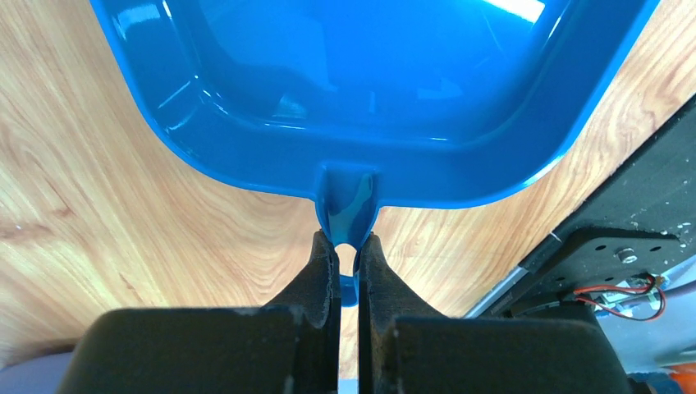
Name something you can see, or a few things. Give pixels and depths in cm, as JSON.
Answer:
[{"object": "blue dustpan", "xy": [370, 83], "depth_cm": 11.6}]

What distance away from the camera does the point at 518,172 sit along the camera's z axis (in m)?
0.106

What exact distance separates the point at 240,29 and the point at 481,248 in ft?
0.594

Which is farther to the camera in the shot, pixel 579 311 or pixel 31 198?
pixel 579 311

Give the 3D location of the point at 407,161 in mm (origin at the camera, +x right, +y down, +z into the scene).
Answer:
(18, -13, 121)

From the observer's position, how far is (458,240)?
21.0 cm

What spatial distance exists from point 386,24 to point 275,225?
0.113 metres

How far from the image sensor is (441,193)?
11.0 centimetres

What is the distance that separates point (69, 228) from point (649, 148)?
0.275 metres

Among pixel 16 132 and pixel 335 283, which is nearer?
pixel 335 283

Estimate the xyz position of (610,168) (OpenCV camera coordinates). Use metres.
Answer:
(0.125, -0.015, 0.171)

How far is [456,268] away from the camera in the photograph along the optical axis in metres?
0.239

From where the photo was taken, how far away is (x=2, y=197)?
0.488 feet

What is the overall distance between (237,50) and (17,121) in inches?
3.33

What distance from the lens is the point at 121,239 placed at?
0.179 m

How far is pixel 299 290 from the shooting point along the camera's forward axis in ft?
0.281

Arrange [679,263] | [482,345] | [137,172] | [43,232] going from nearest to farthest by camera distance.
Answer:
[482,345] < [137,172] < [43,232] < [679,263]

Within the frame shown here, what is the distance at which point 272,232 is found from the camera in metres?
0.187
